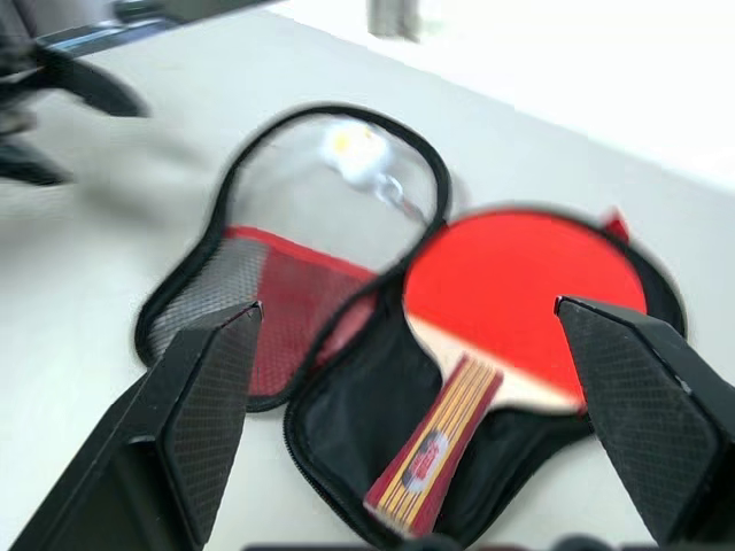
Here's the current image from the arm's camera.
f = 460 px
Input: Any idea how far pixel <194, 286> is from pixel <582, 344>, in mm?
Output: It's about 262mm.
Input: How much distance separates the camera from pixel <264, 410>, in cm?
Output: Close to 25.9cm.
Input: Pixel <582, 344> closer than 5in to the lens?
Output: yes
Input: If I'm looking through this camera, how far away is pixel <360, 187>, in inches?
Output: 15.3in, roughly.
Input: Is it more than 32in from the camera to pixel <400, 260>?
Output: no
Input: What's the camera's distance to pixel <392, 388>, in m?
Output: Approximately 0.267m.
